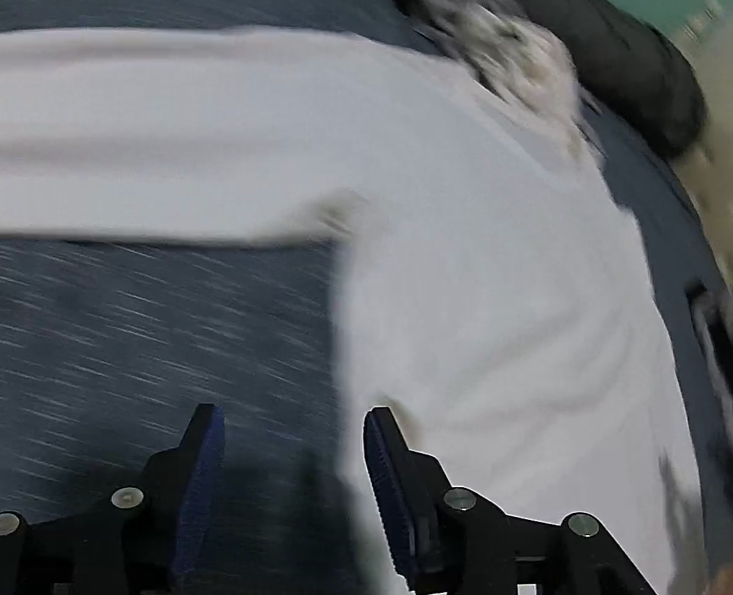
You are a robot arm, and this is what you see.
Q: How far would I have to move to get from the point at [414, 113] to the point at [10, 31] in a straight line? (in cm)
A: Roughly 31.3 centimeters.
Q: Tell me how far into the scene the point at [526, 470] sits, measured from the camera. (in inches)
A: 9.5 inches, roughly.
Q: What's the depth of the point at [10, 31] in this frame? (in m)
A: It's about 0.168 meters away.
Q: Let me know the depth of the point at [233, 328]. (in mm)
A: Roughly 185 millimeters.
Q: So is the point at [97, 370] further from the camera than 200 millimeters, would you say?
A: No.
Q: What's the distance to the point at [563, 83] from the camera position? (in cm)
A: Approximately 49.3 centimeters.
